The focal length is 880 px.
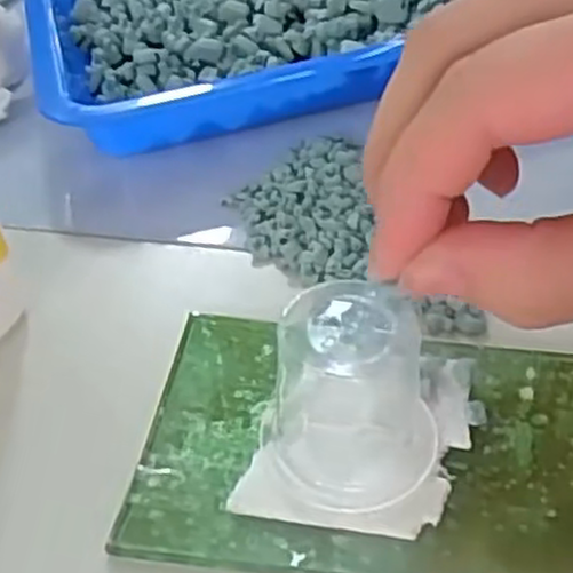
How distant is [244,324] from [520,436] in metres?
0.07

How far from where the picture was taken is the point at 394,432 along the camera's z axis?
197 millimetres

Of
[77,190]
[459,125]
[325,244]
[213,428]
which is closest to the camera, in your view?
[459,125]

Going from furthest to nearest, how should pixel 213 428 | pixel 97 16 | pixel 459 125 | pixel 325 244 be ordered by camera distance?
pixel 97 16 → pixel 325 244 → pixel 213 428 → pixel 459 125

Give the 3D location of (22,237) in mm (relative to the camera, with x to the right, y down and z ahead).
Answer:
(-82, -15, 269)

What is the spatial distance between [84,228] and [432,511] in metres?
0.14

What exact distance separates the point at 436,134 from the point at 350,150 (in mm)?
127

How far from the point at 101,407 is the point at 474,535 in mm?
96

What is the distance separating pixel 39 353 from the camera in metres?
0.23

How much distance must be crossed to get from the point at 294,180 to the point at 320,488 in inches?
4.28

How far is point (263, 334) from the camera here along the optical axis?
22.6 cm

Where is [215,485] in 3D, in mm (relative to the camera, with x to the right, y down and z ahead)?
(-16, 44, 194)

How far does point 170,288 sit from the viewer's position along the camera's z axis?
0.25 m

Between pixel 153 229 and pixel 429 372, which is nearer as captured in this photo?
pixel 429 372

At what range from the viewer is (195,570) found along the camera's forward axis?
0.605 feet

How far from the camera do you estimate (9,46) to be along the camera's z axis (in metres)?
0.32

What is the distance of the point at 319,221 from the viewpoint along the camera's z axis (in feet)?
0.83

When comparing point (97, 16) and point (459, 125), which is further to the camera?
point (97, 16)

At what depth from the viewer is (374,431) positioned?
19.7cm

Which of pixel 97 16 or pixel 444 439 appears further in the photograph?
pixel 97 16

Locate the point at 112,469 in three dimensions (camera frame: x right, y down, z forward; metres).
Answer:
(-0.041, 0.043, 0.207)

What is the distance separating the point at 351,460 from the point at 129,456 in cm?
5.4

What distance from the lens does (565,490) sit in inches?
7.36
